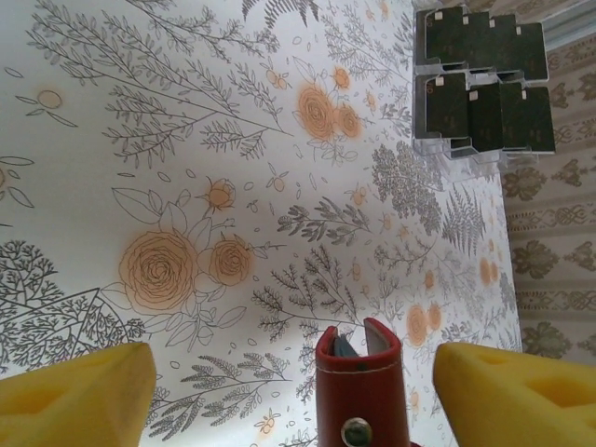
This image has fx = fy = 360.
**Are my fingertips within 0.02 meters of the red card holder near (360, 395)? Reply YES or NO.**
NO.

